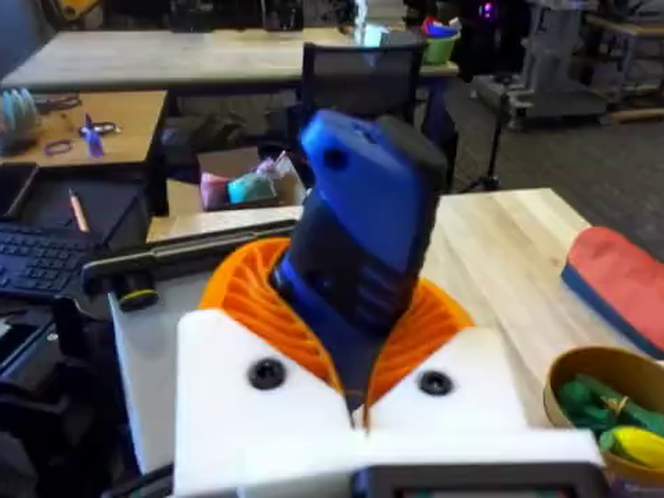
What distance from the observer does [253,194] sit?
986 mm

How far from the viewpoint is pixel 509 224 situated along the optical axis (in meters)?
0.890

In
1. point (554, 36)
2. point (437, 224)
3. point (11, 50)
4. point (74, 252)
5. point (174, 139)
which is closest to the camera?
point (74, 252)

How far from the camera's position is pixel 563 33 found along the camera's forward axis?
3.624 metres

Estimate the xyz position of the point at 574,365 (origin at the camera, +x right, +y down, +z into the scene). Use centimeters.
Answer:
(24.5, 11.8, 50.2)

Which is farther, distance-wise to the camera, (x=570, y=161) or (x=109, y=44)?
(x=570, y=161)

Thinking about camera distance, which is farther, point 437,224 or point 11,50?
point 11,50

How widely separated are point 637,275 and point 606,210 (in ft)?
7.919

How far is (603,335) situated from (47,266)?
2.534 ft

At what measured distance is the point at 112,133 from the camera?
4.731 feet

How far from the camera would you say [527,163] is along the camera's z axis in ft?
10.668

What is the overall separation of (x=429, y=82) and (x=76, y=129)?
127.7cm

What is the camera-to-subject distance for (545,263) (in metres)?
0.793

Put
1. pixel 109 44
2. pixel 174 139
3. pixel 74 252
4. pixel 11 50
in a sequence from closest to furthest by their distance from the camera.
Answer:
pixel 74 252
pixel 174 139
pixel 109 44
pixel 11 50

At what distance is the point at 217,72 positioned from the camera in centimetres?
187.3

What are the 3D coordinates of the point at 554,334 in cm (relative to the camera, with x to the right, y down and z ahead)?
(29.4, 11.3, 66.0)

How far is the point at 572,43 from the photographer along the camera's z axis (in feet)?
12.056

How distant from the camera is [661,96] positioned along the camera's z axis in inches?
163.55

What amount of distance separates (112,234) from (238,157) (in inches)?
15.44

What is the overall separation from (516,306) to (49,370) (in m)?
0.578

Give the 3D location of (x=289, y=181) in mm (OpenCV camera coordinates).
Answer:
(-87, -139, 1049)

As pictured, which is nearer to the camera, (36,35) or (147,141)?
(147,141)

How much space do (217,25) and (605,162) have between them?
255.6 centimetres
